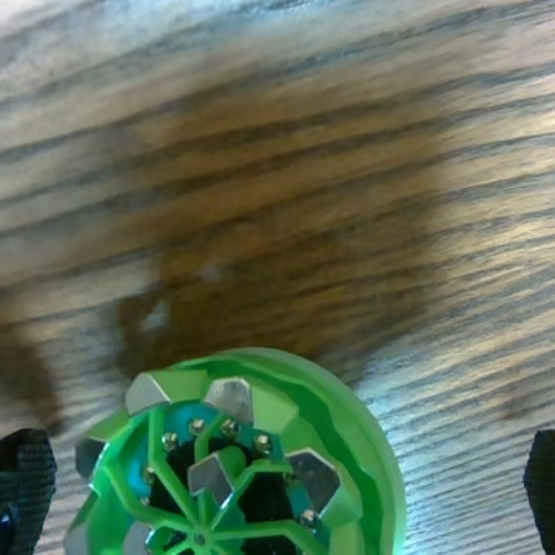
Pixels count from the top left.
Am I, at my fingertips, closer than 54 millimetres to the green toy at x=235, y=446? yep
